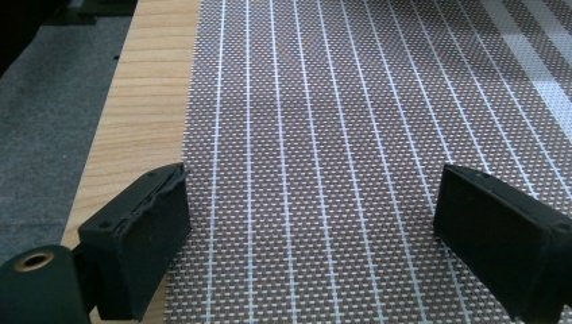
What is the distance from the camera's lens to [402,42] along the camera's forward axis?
0.472 ft

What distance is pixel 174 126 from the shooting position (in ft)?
0.39

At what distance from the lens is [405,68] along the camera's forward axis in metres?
0.14

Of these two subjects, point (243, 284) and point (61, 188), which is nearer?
point (243, 284)

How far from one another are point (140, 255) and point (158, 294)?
30mm

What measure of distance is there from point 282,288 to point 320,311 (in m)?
0.01

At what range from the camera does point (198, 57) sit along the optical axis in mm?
139

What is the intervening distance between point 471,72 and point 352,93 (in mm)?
59

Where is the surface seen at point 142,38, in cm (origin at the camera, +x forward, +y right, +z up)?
(14.6, -7.2, 6.2)

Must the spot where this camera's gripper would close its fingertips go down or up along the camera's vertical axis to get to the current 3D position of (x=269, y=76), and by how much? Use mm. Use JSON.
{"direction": "up", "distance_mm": 45}

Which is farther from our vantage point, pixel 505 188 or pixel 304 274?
pixel 304 274

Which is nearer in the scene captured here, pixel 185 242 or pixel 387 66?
pixel 185 242

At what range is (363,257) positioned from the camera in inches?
3.74

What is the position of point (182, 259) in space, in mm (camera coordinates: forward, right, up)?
(95, -33, -32)

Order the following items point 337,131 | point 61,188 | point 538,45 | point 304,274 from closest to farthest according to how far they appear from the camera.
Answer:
point 304,274 < point 337,131 < point 538,45 < point 61,188

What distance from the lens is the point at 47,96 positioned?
951 mm

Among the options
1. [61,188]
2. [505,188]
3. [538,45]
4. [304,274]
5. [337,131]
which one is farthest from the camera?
[61,188]

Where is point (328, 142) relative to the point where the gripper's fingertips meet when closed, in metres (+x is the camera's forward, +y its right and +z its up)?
(0.004, 0.007, 0.014)

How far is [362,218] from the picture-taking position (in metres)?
0.10

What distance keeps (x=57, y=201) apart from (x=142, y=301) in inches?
36.34

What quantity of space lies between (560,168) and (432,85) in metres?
0.06

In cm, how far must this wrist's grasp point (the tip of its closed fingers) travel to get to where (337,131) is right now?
2.2

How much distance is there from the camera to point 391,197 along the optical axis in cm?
10.5

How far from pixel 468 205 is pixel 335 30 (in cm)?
10.9

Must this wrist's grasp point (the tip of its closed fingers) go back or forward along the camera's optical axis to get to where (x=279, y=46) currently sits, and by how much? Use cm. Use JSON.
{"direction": "forward", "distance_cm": 3.0}

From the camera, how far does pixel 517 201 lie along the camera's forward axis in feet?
0.21

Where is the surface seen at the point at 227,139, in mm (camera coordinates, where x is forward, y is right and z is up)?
(117, -23, 9)
